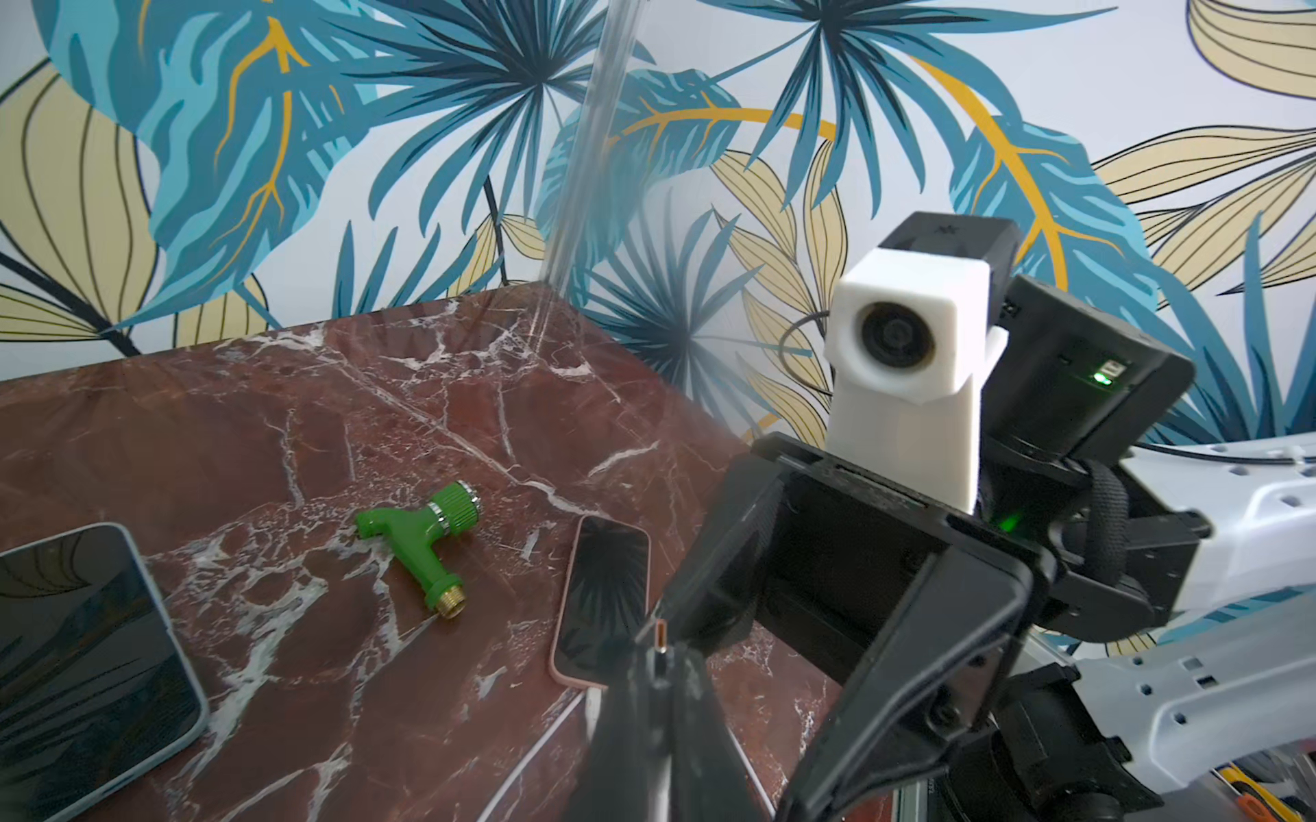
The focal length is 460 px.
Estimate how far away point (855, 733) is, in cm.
10.0
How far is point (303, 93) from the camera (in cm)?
40.9
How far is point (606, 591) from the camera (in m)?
0.409
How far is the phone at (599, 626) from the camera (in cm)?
40.5
